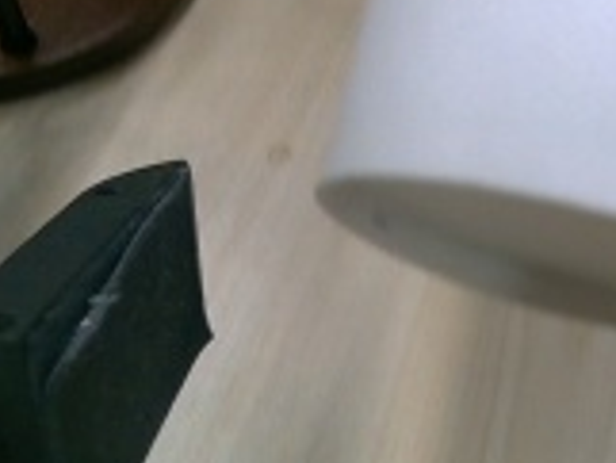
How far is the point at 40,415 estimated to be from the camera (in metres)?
0.069

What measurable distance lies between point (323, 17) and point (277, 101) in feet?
0.104

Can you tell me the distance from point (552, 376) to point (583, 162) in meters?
0.114

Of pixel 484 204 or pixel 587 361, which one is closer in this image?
pixel 484 204

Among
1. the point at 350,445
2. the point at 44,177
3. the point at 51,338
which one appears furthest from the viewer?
the point at 44,177

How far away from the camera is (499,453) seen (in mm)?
169

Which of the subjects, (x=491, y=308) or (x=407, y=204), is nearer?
(x=407, y=204)

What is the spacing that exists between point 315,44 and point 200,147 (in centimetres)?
4.3

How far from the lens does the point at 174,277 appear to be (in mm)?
94

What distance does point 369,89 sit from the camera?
8.8cm

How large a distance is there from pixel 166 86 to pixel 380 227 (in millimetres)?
123

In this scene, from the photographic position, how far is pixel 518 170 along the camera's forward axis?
7.5cm

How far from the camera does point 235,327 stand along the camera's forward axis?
18.0 cm

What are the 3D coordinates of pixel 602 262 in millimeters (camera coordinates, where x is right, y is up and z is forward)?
(32, -3, 87)

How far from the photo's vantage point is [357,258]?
0.189m

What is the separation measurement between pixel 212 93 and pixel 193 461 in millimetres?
88

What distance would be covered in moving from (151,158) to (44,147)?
0.94 inches

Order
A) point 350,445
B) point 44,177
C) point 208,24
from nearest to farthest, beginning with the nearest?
point 350,445, point 44,177, point 208,24

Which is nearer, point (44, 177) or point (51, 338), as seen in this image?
point (51, 338)

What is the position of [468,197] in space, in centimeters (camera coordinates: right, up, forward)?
(1.6, 0.3, 8.0)

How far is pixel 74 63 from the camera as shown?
0.203 m

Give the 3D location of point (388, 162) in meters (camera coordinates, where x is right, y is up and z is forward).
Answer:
(0.008, 0.007, 0.083)

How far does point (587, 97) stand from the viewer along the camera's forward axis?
73mm
